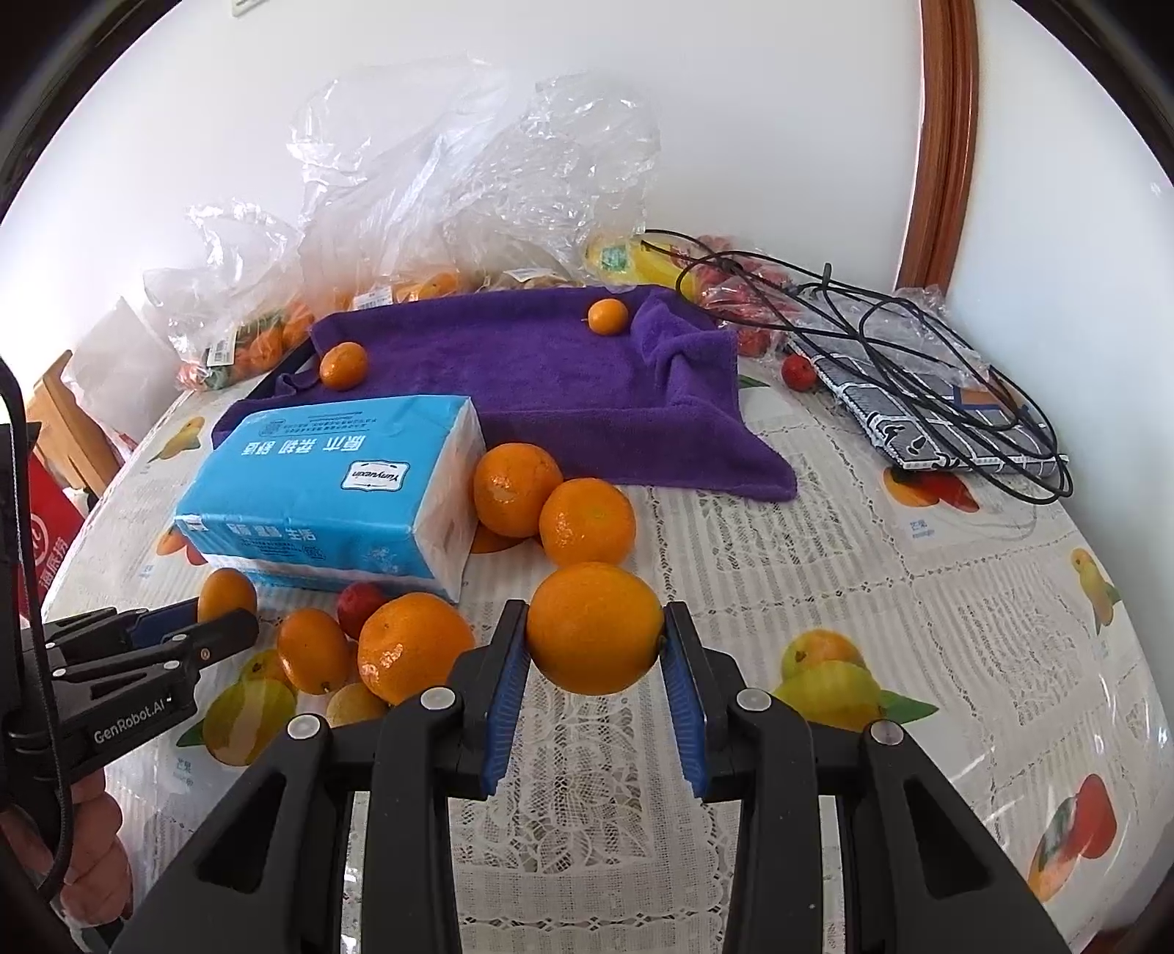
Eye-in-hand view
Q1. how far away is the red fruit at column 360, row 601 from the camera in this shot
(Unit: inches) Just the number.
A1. 6.5

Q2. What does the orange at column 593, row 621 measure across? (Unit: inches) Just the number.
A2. 1.2

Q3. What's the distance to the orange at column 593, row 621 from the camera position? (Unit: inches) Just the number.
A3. 3.9

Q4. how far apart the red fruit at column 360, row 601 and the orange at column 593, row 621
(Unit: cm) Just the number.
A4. 11.6

